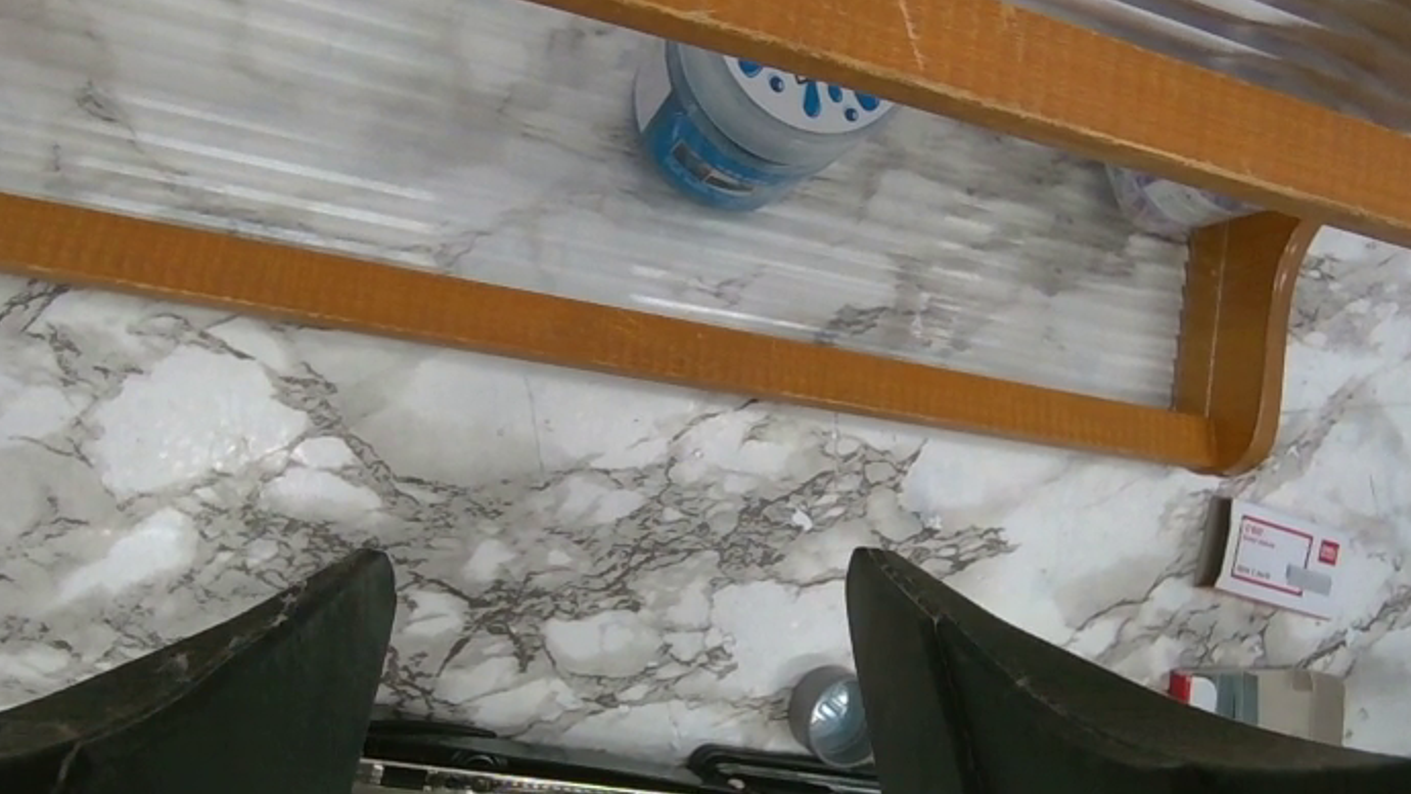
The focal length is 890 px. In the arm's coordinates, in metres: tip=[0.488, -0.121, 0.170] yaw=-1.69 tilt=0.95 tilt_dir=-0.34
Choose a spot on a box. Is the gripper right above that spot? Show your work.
Box: pixel (1275, 563)
Spot straight below the gripper: (508, 532)
Gap right in the picture ≈ 0.320 m
Gap up in the picture ≈ -0.017 m
Picture right, in the arm's axes = (cos(yaw), sin(yaw)) = (cos(-1.69), sin(-1.69)) = (-0.119, -0.993)
Picture up, in the arm's axes = (-sin(yaw), cos(yaw)) = (0.993, -0.119)
Move = gap right × picture right + gap up × picture up = 0.320 × (-0.119, -0.993) + (-0.017) × (0.993, -0.119) = (-0.055, -0.316) m
Target = tip + move = (0.488, -0.121) + (-0.055, -0.316) = (0.433, -0.437) m
Distance to move = √((-0.055)² + (-0.316)²) = 0.321 m
Lined up (within 0.02 m)? 0.321 ≥ 0.02, so no
